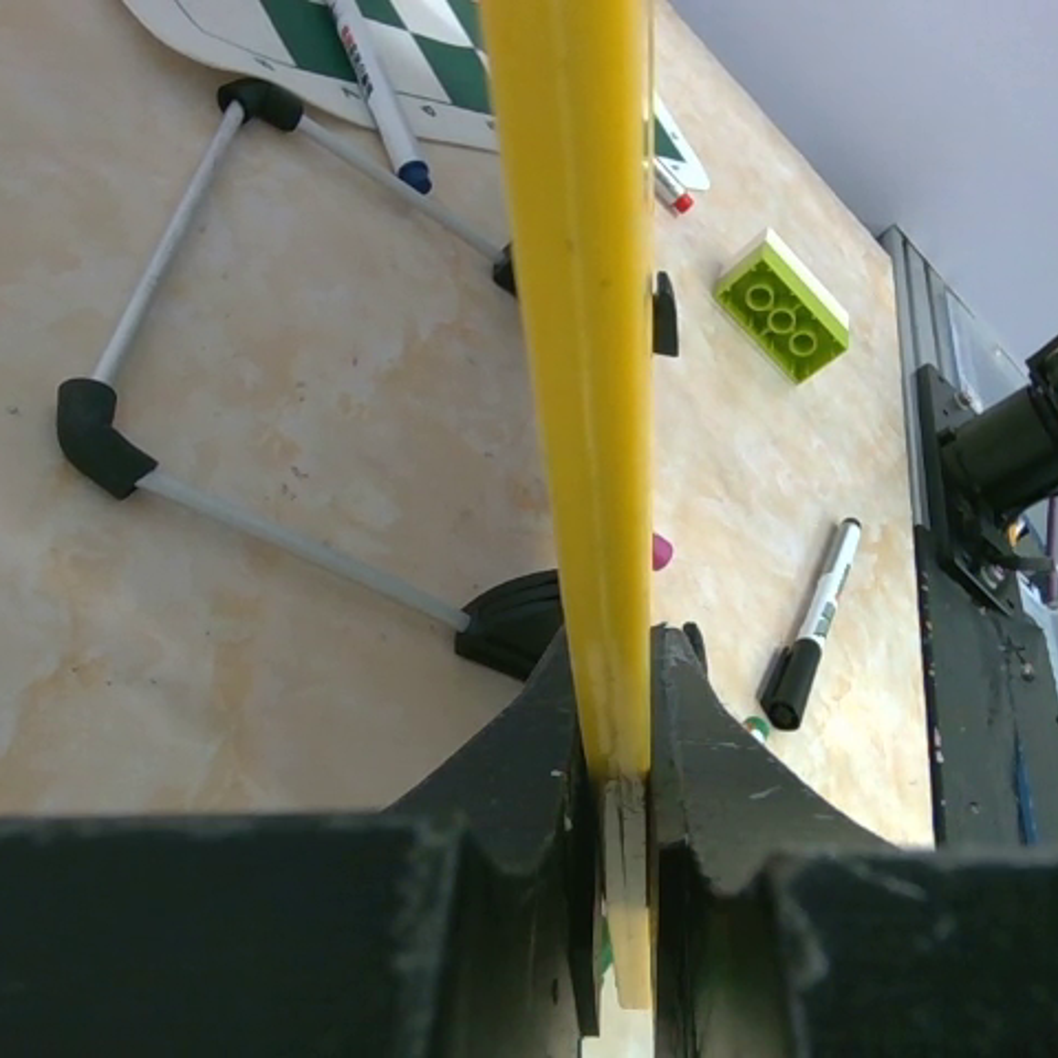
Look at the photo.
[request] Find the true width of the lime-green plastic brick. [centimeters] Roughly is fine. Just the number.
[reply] 4
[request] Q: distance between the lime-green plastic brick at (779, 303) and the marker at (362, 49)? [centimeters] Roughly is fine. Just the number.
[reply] 22
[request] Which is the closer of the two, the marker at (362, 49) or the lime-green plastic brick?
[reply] marker
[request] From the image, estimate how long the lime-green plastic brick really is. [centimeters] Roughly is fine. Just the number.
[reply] 7
